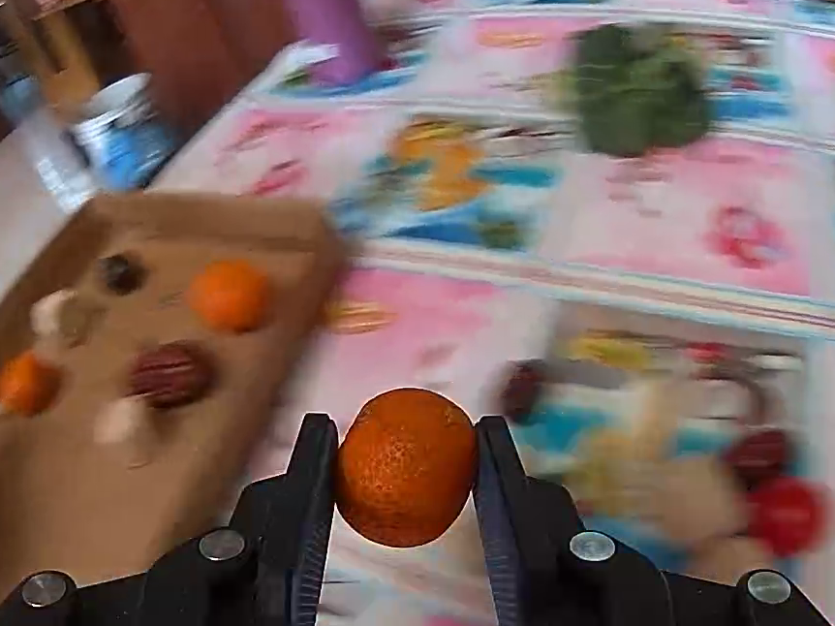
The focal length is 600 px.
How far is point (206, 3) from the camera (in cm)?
133.4
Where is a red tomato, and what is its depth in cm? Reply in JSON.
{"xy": [791, 511], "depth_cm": 15.1}
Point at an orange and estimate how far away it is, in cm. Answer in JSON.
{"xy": [409, 449], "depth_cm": 11.0}
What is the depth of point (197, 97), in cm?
161.6
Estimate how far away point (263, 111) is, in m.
0.47
